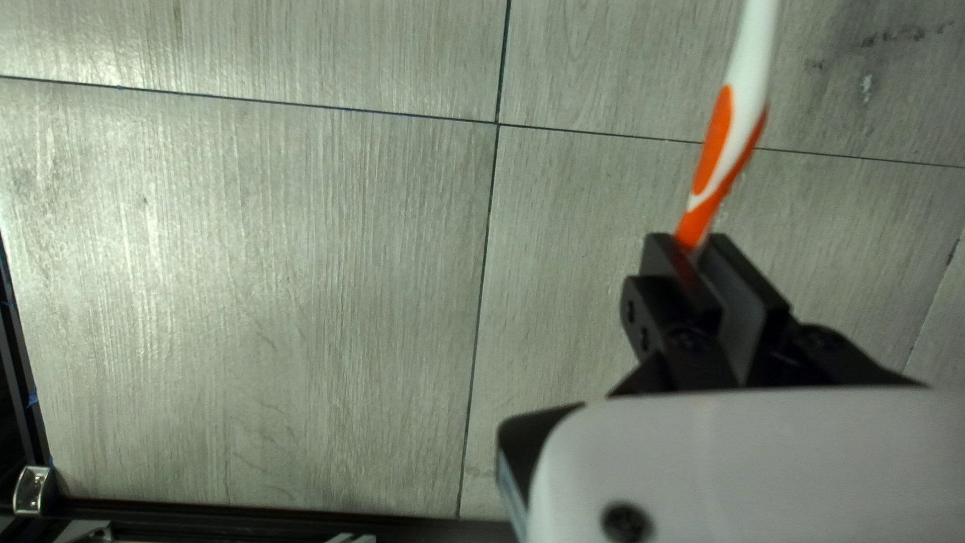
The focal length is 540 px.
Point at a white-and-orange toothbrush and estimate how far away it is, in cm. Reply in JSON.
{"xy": [739, 110], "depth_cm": 11.6}
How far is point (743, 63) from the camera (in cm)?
11.1
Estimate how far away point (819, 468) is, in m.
0.072
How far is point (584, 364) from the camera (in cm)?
38.3
